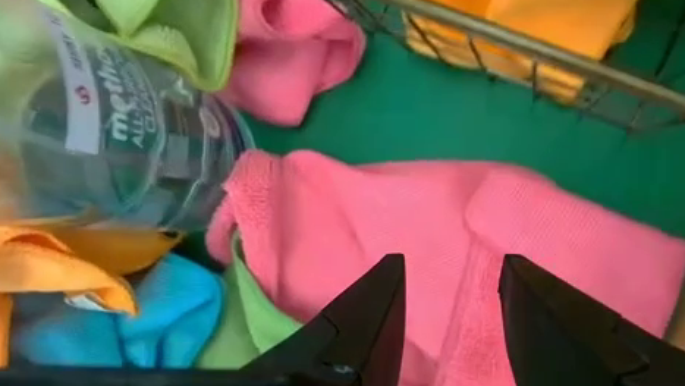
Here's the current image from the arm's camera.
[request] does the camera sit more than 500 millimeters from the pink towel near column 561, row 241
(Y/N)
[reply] N
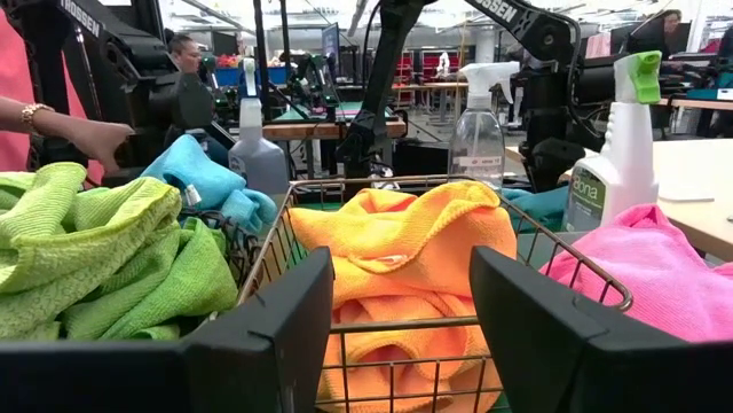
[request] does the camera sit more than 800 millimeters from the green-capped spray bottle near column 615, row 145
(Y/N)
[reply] N
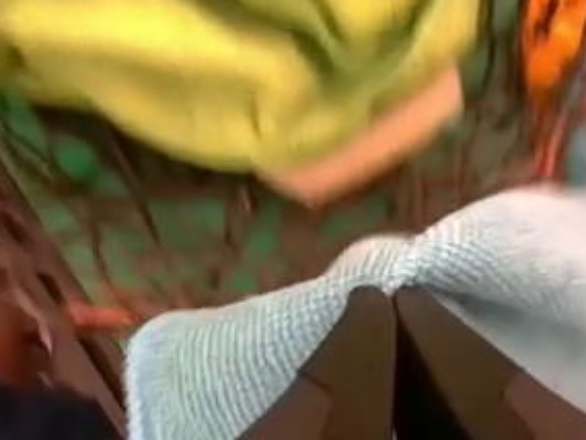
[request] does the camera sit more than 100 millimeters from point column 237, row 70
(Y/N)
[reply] Y
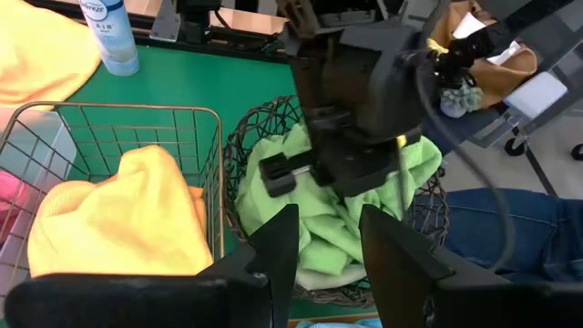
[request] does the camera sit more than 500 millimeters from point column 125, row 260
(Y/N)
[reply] N
